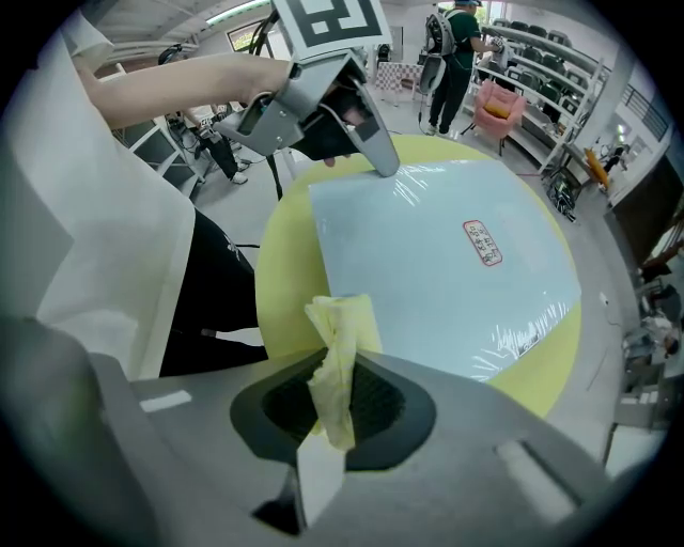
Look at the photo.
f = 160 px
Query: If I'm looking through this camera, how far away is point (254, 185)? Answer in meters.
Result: Depth: 1.452 m.
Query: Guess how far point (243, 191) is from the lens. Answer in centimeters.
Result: Roughly 144.6 cm from the viewpoint.
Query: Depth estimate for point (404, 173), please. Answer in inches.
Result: Depth: 6.6 in.
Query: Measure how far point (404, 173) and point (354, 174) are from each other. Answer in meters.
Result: It comes to 0.061 m.
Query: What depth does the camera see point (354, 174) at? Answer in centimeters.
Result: Approximately 17.6 cm.
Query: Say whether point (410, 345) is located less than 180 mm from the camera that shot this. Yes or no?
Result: Yes
